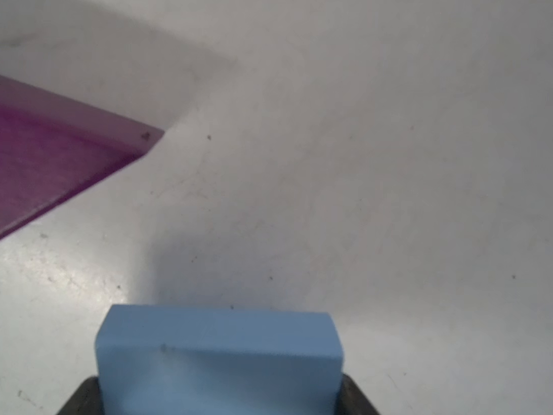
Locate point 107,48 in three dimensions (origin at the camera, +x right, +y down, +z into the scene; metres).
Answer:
(-0.044, -0.038, 0.081)

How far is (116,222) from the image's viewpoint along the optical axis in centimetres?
9.5

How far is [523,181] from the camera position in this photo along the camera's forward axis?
0.12m

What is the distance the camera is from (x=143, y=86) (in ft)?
0.28

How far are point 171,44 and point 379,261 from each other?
86 mm

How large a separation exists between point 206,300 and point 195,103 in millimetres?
57

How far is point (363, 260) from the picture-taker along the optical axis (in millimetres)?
114

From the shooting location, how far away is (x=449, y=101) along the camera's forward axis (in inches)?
4.07

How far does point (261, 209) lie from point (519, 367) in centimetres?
11.0

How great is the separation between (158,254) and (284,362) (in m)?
0.05

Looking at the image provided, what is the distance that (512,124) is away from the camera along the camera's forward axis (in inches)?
4.28

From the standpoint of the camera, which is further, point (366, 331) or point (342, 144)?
point (366, 331)

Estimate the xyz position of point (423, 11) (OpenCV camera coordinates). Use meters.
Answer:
(0.037, -0.047, 0.095)

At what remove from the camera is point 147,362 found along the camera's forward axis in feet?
0.27

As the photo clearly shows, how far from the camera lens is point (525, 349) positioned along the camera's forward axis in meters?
0.14

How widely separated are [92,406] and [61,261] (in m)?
0.04

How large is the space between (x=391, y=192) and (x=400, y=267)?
0.02 m

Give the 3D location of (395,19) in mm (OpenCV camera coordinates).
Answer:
(30, -45, 94)

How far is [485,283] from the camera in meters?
0.12
